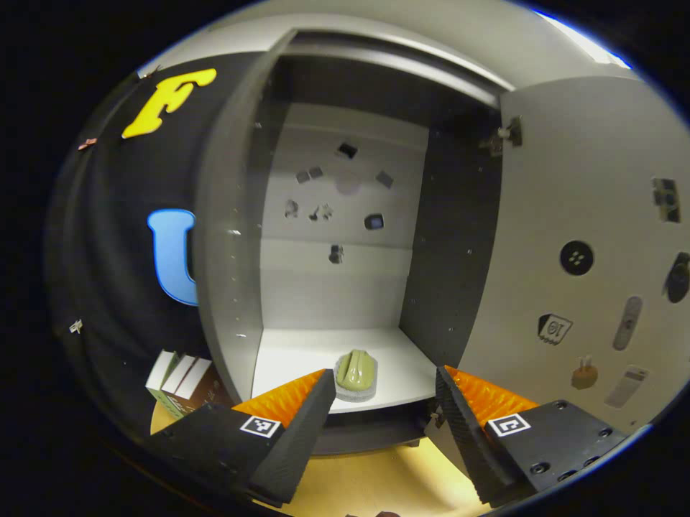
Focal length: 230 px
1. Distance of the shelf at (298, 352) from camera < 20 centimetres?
No.
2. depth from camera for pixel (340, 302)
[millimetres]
Pixel (340, 302) sits about 545 millimetres away.
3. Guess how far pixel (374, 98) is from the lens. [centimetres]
Close to 36.5 centimetres.
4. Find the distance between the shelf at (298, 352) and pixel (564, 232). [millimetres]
That's roughly 500 millimetres.
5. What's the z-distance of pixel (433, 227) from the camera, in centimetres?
Estimated at 46.2 centimetres.
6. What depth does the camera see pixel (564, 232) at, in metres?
Looks like 0.162 metres.
